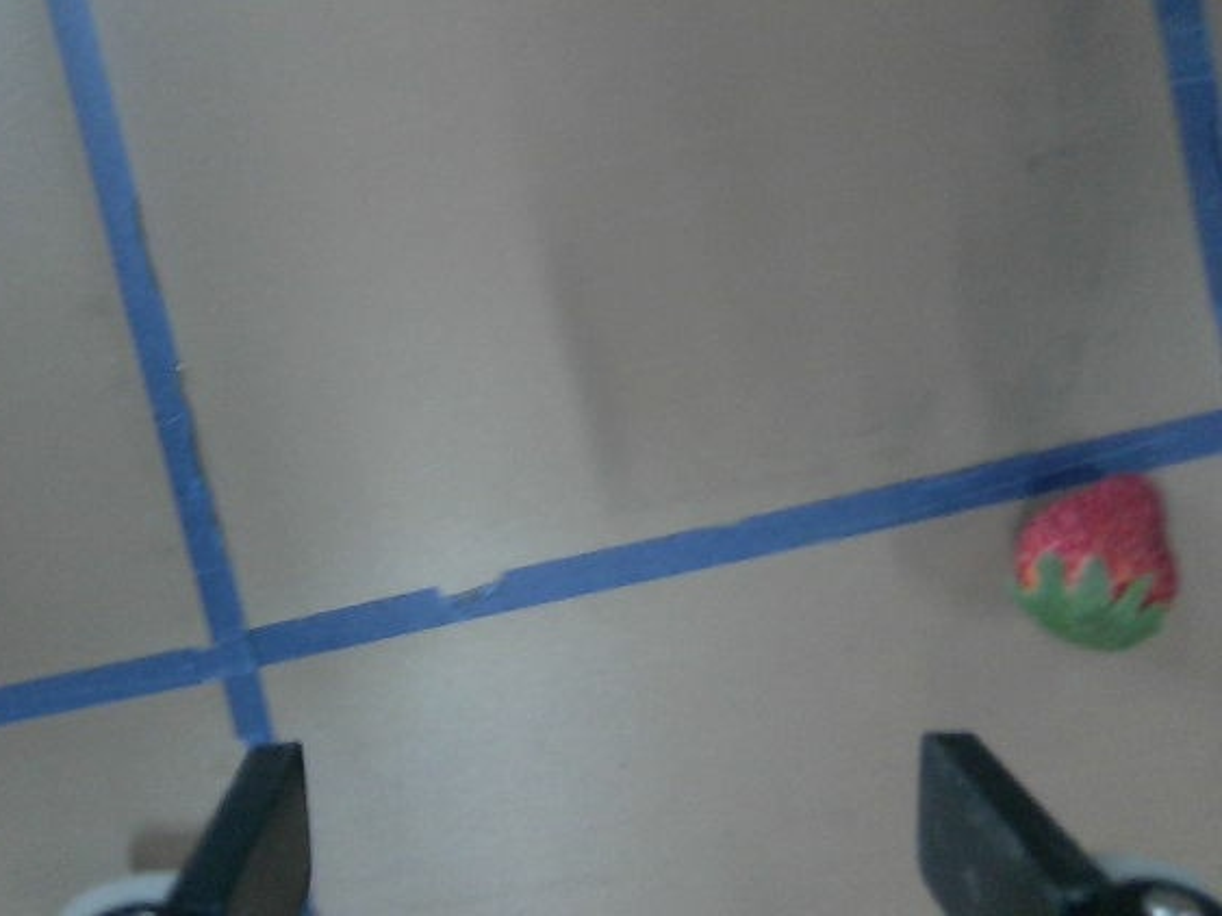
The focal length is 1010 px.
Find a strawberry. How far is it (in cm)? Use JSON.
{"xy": [1095, 563], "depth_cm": 20.6}
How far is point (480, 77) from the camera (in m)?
0.230
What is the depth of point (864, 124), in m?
0.224
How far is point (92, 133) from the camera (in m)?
0.240
